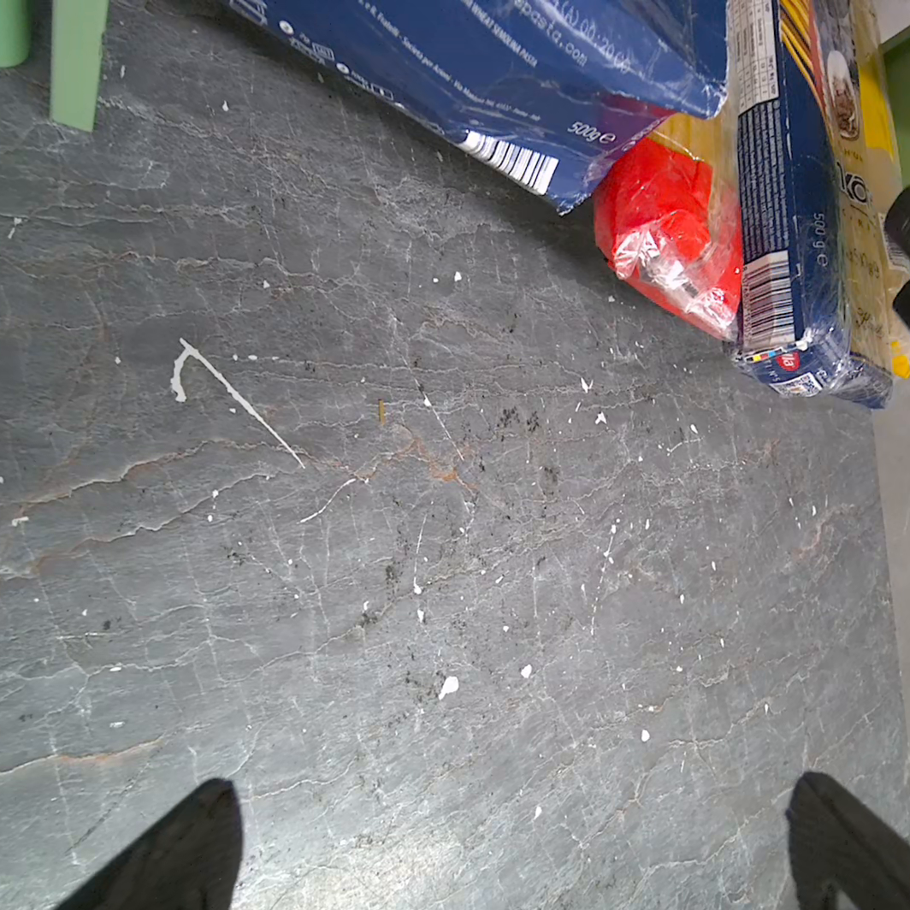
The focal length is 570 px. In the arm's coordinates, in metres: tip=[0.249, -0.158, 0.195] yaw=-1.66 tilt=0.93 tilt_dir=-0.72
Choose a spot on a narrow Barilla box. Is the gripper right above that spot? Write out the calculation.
Narrow Barilla box: at (787, 223)
Spot straight below the gripper: (232, 713)
Offset right in the image ~ 0.166 m
Offset up in the image ~ 0.192 m
Image right, in the arm's axes = (cos(yaw), sin(yaw)) = (cos(-1.66), sin(-1.66)) = (-0.089, -0.996)
Image up, in the arm's axes = (-sin(yaw), cos(yaw)) = (0.996, -0.089)
Move = offset right * image right + offset up * image up = 0.166 * (-0.089, -0.996) + 0.192 * (0.996, -0.089) = (0.176, -0.182) m
New position = tip + move = (0.249, -0.158) + (0.176, -0.182) = (0.425, -0.340) m
Length of the move = sqrt(0.176**2 + (-0.182)**2) = 0.253 m
Lined up (within 0.02 m)? 0.253 >= 0.02, so no
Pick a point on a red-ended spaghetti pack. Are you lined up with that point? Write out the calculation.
Red-ended spaghetti pack: at (667, 232)
Spot straight below the gripper: (232, 713)
Offset right in the image ~ 0.098 m
Offset up in the image ~ 0.165 m
Image right, in the arm's axes = (cos(yaw), sin(yaw)) = (cos(-1.66), sin(-1.66)) = (-0.089, -0.996)
Image up, in the arm's axes = (-sin(yaw), cos(yaw)) = (0.996, -0.089)
Move = offset right * image right + offset up * image up = 0.098 * (-0.089, -0.996) + 0.165 * (0.996, -0.089) = (0.156, -0.112) m
New position = tip + move = (0.249, -0.158) + (0.156, -0.112) = (0.405, -0.270) m
Length of the move = sqrt(0.156**2 + (-0.112)**2) = 0.192 m
Lined up (within 0.02 m)? 0.192 >= 0.02, so no
